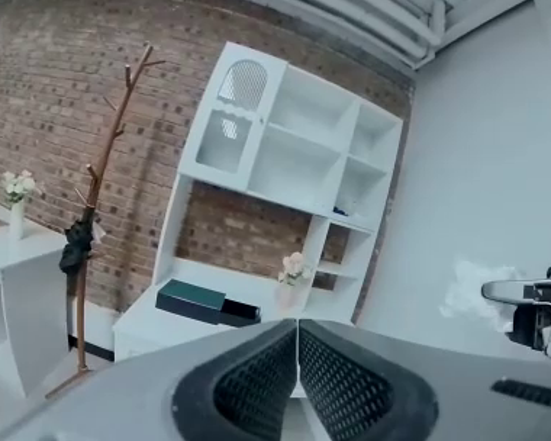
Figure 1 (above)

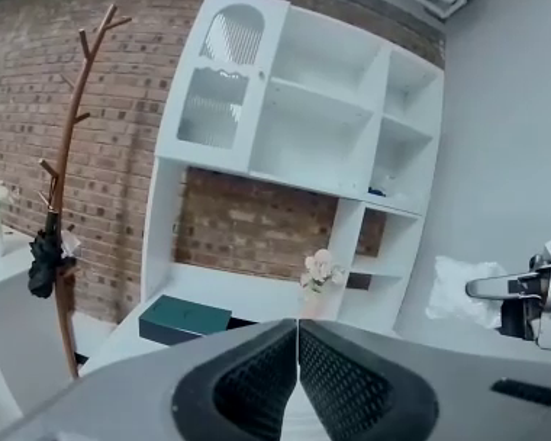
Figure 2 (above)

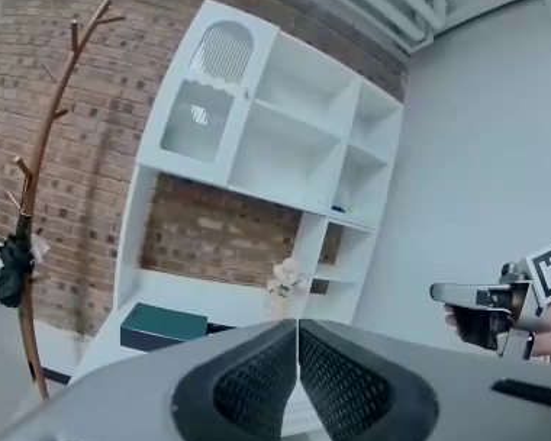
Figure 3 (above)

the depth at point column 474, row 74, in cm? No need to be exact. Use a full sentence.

Point column 474, row 74 appears at a camera distance of 83 cm.

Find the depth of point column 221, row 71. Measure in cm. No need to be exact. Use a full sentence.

The estimated depth of point column 221, row 71 from the camera is 65 cm.

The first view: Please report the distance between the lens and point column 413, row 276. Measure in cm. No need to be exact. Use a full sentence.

From where the picture was taken, point column 413, row 276 is about 113 cm away.

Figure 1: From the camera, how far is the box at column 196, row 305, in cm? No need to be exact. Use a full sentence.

Along the camera's viewing axis, the box at column 196, row 305 is 75 cm out.

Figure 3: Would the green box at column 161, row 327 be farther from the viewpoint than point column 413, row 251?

no

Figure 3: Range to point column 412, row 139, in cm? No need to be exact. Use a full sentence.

The distance from the camera to point column 412, row 139 is 122 cm.

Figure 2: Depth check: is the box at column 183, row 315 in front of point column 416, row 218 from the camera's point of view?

yes

